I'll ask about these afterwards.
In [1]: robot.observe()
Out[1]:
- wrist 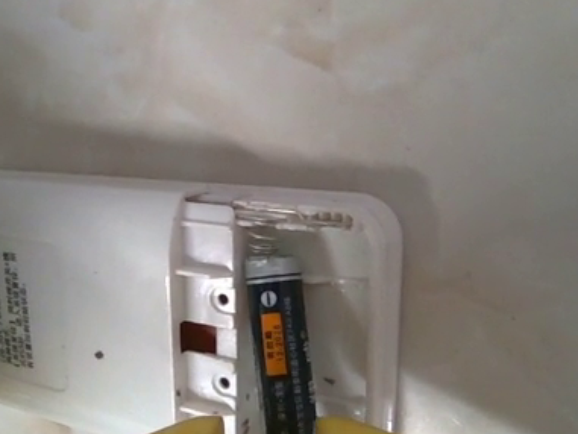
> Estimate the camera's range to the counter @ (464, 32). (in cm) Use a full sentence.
The counter @ (464, 32) is at a depth of 9.6 cm.
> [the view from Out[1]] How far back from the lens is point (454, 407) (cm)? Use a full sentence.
The distance between the camera and point (454, 407) comes out to 10.5 cm.
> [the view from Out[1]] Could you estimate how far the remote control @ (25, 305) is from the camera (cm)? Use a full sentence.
The range from the camera to the remote control @ (25, 305) is 12.1 cm.
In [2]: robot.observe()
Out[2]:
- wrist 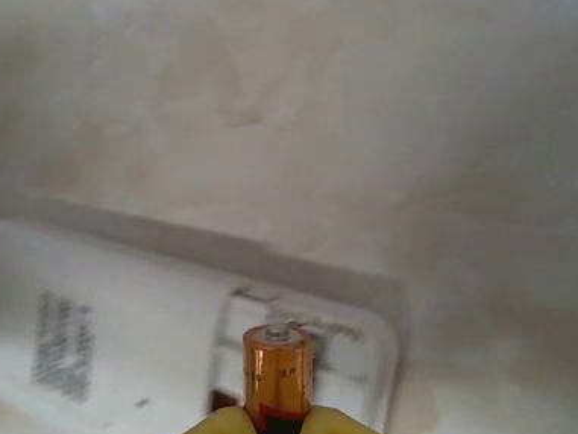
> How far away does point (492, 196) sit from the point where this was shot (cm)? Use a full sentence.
Looking through the camera, point (492, 196) is about 12.2 cm away.
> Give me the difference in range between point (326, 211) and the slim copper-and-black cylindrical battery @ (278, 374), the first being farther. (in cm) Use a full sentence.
The depth gap between the slim copper-and-black cylindrical battery @ (278, 374) and the farther point (326, 211) is 4.9 cm.
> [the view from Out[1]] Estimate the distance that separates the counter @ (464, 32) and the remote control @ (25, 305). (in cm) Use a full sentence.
The counter @ (464, 32) and the remote control @ (25, 305) are 9.8 cm apart.
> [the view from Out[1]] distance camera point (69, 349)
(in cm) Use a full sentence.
The range from the camera to point (69, 349) is 11.7 cm.
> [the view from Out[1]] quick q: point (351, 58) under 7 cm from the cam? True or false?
False.
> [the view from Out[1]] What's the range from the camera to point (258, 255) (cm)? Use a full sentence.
The estimated depth of point (258, 255) from the camera is 10.6 cm.
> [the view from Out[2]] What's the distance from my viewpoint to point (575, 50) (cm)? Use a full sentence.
Relative to the camera, point (575, 50) sits at a depth of 11.5 cm.
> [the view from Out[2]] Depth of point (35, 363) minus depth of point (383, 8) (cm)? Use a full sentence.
Seen from the camera, point (35, 363) lies further off than point (383, 8) by about 2.6 cm.
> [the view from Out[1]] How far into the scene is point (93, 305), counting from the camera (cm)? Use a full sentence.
Point (93, 305) sits 11.3 cm from the camera.
